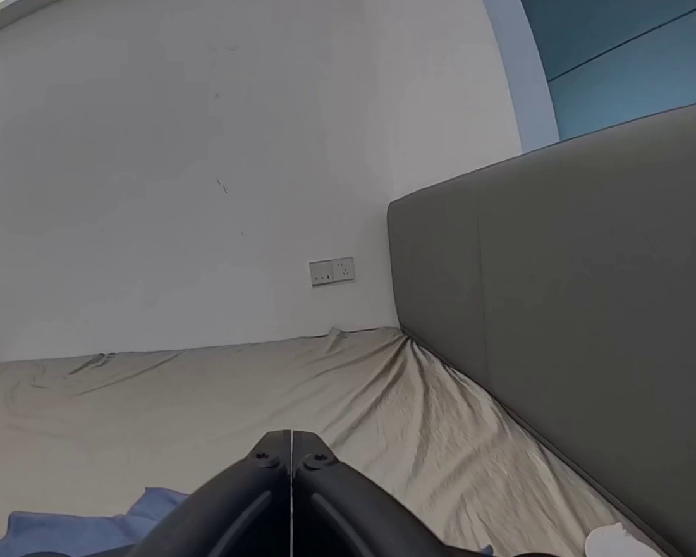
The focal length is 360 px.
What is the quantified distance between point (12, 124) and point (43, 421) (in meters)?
1.457

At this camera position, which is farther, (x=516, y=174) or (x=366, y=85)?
(x=366, y=85)

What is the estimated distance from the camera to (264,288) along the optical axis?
1420mm

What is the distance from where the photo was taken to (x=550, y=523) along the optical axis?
377 mm

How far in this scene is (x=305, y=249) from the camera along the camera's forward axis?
4.700ft

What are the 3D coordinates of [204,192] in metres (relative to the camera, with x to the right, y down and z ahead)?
(-0.567, -0.351, 1.335)

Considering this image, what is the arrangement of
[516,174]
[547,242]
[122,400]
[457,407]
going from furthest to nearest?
[122,400] → [457,407] → [516,174] → [547,242]

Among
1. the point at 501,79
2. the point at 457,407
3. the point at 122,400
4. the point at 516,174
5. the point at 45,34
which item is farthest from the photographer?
the point at 45,34

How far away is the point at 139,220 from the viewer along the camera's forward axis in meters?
1.295

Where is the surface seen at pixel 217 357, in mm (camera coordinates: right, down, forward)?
(-485, 298, 1261)

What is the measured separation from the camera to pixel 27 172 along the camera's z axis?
1.155 m

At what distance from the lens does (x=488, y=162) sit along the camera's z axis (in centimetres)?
77.0

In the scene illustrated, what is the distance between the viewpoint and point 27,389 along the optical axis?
0.898 meters

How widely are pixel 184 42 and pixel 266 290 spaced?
1166mm

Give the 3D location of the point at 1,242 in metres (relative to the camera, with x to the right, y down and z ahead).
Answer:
(-1.631, -0.191, 1.157)

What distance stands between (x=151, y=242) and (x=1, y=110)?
1.162 metres

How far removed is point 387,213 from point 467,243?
0.685m

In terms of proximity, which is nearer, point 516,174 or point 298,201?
point 516,174

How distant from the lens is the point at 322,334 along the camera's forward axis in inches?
58.39

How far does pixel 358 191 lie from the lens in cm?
144.4

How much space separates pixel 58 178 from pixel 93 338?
750mm

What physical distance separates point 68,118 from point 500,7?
1.687 m

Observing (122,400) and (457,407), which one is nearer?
(457,407)
